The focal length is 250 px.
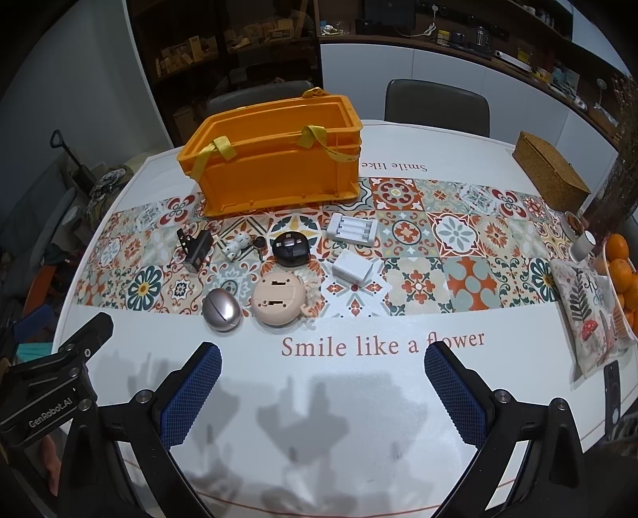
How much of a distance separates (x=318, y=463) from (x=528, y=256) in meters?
0.482

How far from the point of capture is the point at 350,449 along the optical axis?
22.9cm

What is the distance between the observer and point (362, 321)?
1.020ft

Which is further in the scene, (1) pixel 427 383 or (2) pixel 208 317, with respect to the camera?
(2) pixel 208 317

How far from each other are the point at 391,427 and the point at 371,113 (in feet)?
3.802

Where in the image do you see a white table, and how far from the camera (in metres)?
[358, 398], 0.260 metres

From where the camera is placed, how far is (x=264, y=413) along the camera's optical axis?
0.841 feet

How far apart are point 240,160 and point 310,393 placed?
1.105ft

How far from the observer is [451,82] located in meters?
0.750

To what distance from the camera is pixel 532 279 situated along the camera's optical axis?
319 mm

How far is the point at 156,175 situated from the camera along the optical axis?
57.5cm

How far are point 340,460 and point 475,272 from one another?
0.327 metres

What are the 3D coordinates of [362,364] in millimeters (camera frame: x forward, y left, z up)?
(281, -48, -109)

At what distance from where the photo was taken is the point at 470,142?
56.2 centimetres

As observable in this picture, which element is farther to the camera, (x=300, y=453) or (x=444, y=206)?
(x=444, y=206)

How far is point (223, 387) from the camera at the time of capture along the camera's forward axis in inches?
10.77

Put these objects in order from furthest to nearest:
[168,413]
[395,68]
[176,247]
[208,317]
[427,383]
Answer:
[395,68], [176,247], [208,317], [427,383], [168,413]

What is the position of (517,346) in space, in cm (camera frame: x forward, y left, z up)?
(26.7, -28.6, -10.5)
